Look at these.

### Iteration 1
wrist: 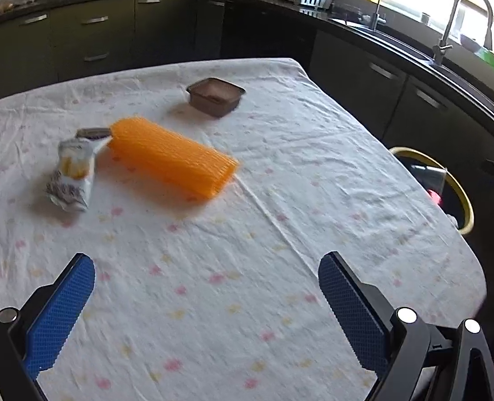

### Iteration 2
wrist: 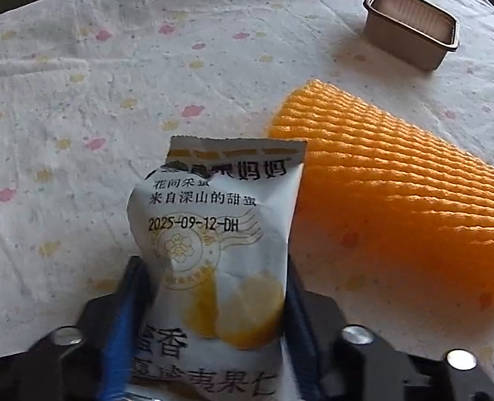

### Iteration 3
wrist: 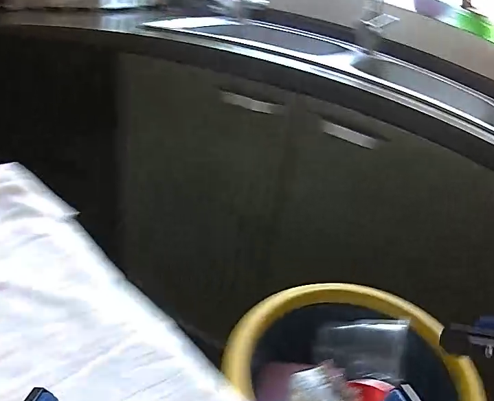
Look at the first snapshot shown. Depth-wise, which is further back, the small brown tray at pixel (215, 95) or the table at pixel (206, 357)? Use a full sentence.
Of the small brown tray at pixel (215, 95) and the table at pixel (206, 357), the one farther from the camera is the small brown tray.
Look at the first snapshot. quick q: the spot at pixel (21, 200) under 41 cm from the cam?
Yep.

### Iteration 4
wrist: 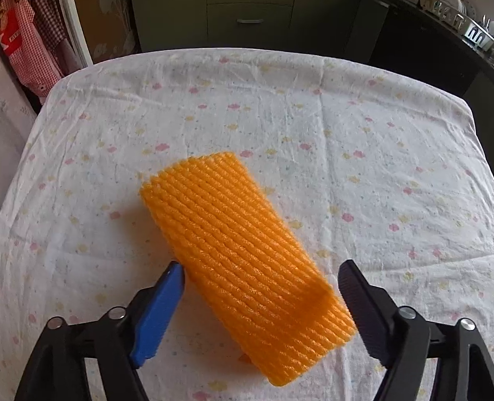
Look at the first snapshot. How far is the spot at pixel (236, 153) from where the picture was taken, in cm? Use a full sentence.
In camera coordinates, the spot at pixel (236, 153) has a depth of 31.8 cm.
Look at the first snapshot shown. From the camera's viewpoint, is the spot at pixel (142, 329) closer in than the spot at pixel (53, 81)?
Yep.
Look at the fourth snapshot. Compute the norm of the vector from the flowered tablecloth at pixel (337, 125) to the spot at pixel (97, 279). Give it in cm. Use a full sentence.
Going straight from the flowered tablecloth at pixel (337, 125) to the spot at pixel (97, 279) covers 23.3 cm.
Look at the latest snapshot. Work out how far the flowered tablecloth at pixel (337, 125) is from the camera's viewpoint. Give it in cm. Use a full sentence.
The camera sees the flowered tablecloth at pixel (337, 125) at a depth of 20.2 cm.
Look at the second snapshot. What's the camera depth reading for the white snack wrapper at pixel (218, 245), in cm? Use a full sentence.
The image puts the white snack wrapper at pixel (218, 245) at a depth of 9.9 cm.
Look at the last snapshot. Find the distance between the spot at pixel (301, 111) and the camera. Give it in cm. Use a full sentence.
Looking through the camera, the spot at pixel (301, 111) is about 20.7 cm away.
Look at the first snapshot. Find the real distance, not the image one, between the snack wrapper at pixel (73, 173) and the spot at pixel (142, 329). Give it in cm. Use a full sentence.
Measured point to point, the snack wrapper at pixel (73, 173) and the spot at pixel (142, 329) are 15.2 cm apart.
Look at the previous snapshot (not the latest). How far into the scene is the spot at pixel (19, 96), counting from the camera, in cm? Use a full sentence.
The spot at pixel (19, 96) lies at roughly 103.4 cm from the camera.
